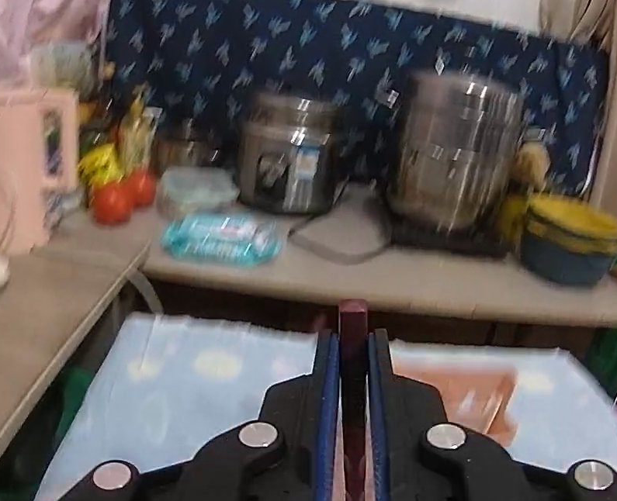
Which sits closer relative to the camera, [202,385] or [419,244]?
[202,385]

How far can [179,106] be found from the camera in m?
1.282

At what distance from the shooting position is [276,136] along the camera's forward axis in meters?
0.993

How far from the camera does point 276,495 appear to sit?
0.072 m

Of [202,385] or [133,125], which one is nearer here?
[202,385]

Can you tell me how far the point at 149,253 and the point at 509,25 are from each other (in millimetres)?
1202

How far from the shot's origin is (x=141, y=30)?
1.178m

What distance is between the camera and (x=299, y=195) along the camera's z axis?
3.414 feet

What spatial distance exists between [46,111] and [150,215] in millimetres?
369

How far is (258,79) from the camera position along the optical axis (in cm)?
122.6

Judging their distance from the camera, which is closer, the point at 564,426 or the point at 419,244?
the point at 564,426

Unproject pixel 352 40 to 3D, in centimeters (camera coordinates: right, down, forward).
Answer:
(11.0, -55.0, 116.5)

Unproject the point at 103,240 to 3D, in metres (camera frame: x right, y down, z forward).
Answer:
(-0.354, -0.012, 0.770)

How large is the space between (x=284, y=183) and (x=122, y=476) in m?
0.965

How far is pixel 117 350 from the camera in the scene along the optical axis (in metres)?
0.567

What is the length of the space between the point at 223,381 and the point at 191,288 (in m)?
0.298

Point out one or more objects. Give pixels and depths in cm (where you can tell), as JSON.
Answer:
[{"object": "table", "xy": [166, 374], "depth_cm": 54.1}, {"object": "pink basket", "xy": [476, 398]}]

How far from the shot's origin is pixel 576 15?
43.96 inches
